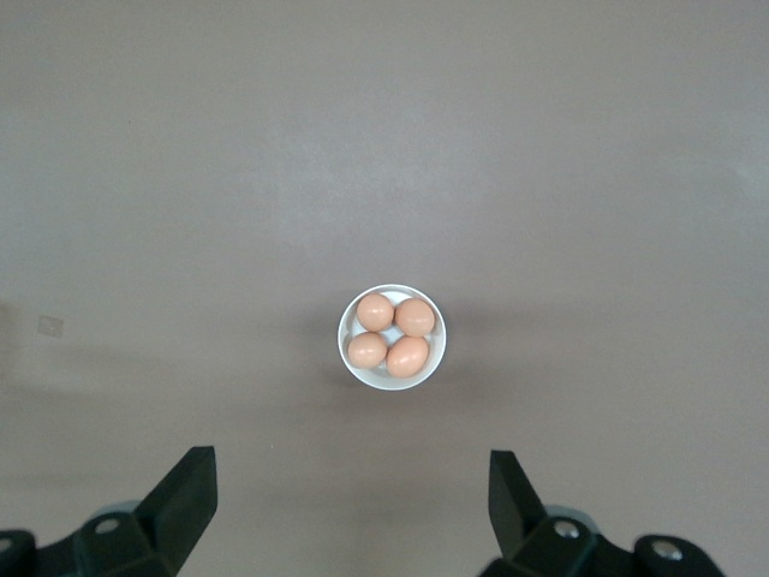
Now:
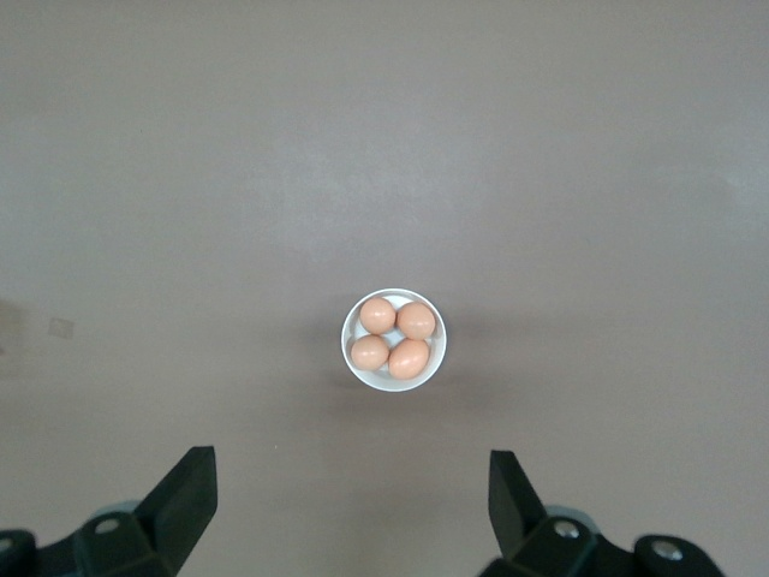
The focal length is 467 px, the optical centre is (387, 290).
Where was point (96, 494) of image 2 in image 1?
[90, 495]
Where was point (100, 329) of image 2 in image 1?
[91, 327]
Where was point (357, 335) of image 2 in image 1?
[354, 333]
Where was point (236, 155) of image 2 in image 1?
[228, 147]
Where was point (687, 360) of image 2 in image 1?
[693, 356]
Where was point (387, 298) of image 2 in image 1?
[385, 294]
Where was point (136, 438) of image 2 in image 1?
[129, 438]
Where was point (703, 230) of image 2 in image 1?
[710, 223]
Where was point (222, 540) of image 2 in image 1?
[219, 540]
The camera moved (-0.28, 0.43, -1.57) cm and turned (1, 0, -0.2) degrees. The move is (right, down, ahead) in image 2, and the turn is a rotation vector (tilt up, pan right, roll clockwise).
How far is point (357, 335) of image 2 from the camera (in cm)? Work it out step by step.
Match in image 1: (354, 333)
Lens distortion: small
With the camera's turn undone = (354, 333) rotated by (-1, 0, 0.2) degrees = (354, 341)
Disparity in y = 341 - 335 = 6 px, too small to triangulate
Estimated depth: about 55.5 cm
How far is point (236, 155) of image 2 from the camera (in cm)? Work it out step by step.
Match in image 1: (228, 147)
Lens distortion: small
With the camera's turn undone = (228, 147) rotated by (-1, 0, 0.2) degrees = (229, 155)
Disparity in x = 229 - 236 = -7 px, too small to triangulate
Estimated depth: about 55.6 cm
